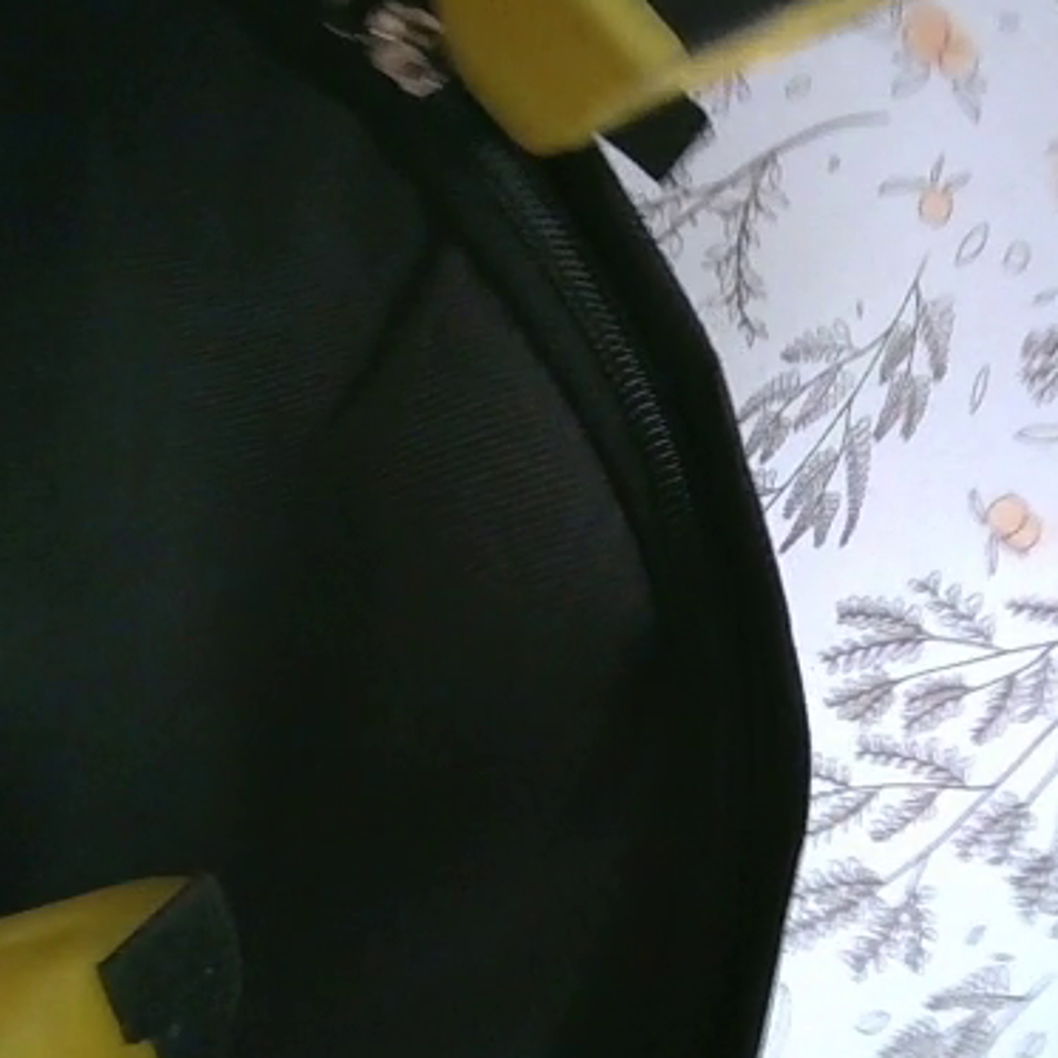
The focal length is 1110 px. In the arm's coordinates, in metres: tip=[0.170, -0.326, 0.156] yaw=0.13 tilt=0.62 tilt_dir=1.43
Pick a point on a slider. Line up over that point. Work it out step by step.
Slider: pixel (395, 41)
Where the gripper would land: (579, 788)
Offset right in the image ≈ -0.032 m
Offset up in the image ≈ 0.103 m
Image right, in the arm's axes = (cos(yaw), sin(yaw)) = (cos(0.13), sin(0.13)) = (0.992, 0.130)
Image up, in the arm's axes = (-sin(yaw), cos(yaw)) = (-0.130, 0.992)
Move = offset right × image right + offset up × image up = -0.032 × (0.992, 0.130) + 0.103 × (-0.130, 0.992) = (-0.045, 0.098) m
New position = tip + move = (0.170, -0.326) + (-0.045, 0.098) = (0.125, -0.228) m
Length of the move = √((-0.045)² + 0.098²) = 0.108 m
Lined up before the move (within 0.02 m)? 0.108 ≥ 0.02, so no
